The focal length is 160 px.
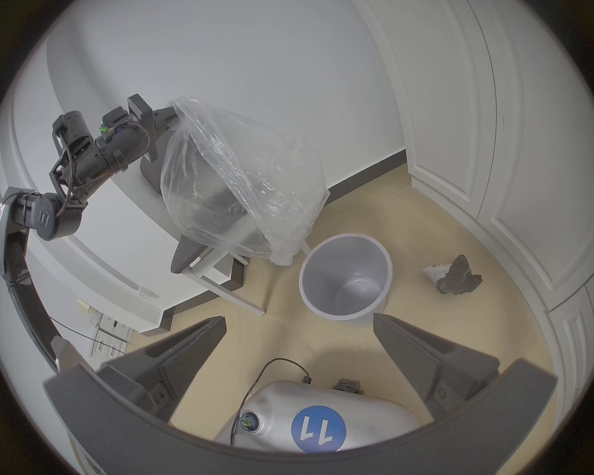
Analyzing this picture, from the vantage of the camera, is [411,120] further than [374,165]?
No

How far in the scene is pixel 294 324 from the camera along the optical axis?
0.581 m

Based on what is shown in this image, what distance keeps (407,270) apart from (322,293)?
1.049ft

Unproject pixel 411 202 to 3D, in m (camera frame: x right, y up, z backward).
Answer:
(0.546, 0.176, -0.654)

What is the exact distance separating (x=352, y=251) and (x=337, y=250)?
45mm

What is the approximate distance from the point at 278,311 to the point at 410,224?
0.679 metres

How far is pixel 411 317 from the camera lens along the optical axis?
0.401 meters

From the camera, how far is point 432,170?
48.2 centimetres

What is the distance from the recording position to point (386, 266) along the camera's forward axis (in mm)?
324

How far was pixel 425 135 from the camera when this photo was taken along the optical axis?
41.2cm

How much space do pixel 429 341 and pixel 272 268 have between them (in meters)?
0.817

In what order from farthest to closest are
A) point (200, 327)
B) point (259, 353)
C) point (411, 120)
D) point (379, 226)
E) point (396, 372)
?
point (379, 226) → point (259, 353) → point (411, 120) → point (396, 372) → point (200, 327)

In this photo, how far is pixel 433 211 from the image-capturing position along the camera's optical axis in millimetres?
564

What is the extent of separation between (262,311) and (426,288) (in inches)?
25.50

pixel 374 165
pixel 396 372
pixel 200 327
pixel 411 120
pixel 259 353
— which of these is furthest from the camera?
pixel 374 165

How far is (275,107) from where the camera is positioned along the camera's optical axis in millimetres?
567

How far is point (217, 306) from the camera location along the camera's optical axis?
33.55 inches

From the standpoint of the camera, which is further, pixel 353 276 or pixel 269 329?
pixel 269 329

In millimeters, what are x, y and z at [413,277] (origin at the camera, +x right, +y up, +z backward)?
(404, -134, -469)

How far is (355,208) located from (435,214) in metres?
0.391

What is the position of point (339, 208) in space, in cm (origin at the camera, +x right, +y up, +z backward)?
(23.9, 16.9, -87.9)

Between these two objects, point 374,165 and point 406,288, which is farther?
point 374,165

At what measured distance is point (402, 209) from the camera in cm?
65.8
